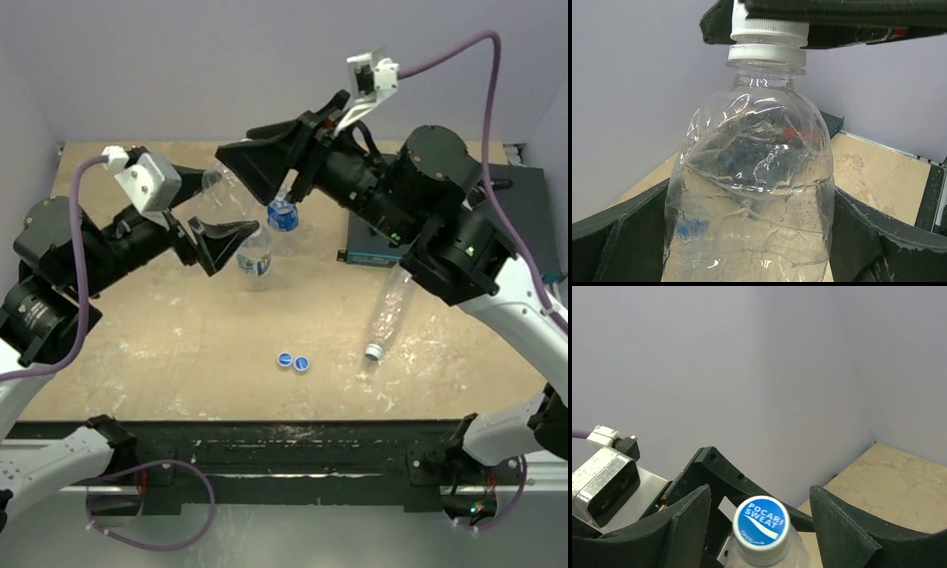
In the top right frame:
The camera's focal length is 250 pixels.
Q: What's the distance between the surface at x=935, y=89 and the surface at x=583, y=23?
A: 33.6 inches
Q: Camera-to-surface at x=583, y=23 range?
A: 20.5 inches
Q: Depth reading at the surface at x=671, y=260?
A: 4.3 inches
